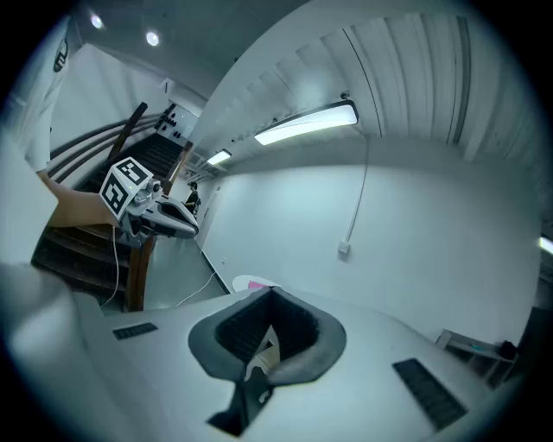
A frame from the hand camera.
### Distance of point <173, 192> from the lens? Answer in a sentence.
The camera is 4.9 m from point <173, 192>.

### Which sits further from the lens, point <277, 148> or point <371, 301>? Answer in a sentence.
It would be point <277, 148>.

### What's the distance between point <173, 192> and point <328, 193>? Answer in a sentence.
It's about 6.4 m.

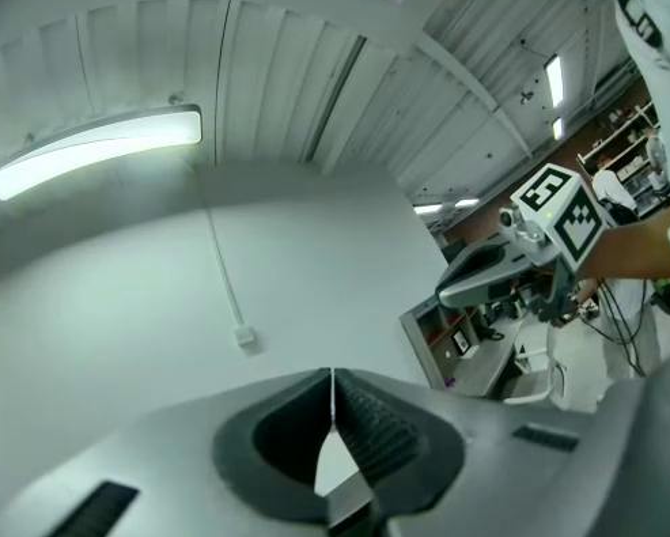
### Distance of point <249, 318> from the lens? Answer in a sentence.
The camera is 1.0 m from point <249, 318>.

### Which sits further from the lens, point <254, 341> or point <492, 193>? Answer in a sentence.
It would be point <492, 193>.

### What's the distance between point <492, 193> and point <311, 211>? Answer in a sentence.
It's about 6.8 m.

